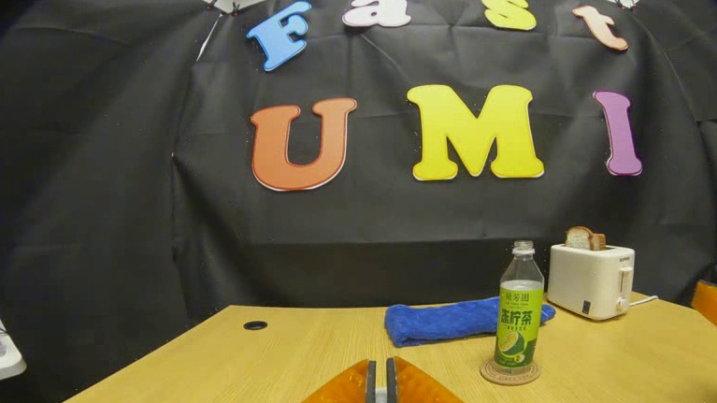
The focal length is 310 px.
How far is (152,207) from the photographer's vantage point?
721mm

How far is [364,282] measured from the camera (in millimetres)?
697

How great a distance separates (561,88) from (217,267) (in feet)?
3.803

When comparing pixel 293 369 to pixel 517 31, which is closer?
pixel 293 369

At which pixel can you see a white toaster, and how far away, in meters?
(592, 280), 0.418 meters

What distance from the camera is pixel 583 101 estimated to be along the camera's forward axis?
631 mm

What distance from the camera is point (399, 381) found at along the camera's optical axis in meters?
0.110

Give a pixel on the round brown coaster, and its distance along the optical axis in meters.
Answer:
(509, 373), 0.289 meters

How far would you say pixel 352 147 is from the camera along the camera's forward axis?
0.760 m

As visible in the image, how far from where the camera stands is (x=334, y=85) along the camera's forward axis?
0.819 m

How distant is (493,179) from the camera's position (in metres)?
0.674

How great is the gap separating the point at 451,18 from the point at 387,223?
0.791m

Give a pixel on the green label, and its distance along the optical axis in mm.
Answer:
(519, 312), 295 mm

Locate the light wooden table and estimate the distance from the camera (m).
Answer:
(229, 382), 0.311 m

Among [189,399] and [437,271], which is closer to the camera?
[189,399]

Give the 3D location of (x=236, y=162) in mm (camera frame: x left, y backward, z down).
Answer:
(350, -808, -136)

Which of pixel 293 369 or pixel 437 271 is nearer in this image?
pixel 293 369

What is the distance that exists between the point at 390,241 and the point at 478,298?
269mm

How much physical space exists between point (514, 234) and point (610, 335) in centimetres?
36.2

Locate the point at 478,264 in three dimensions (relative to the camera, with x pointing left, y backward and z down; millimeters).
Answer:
(-284, -651, 164)

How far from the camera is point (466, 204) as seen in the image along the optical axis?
0.677 meters

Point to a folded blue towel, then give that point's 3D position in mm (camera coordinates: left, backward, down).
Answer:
[453,320], at (-175, -487, 245)
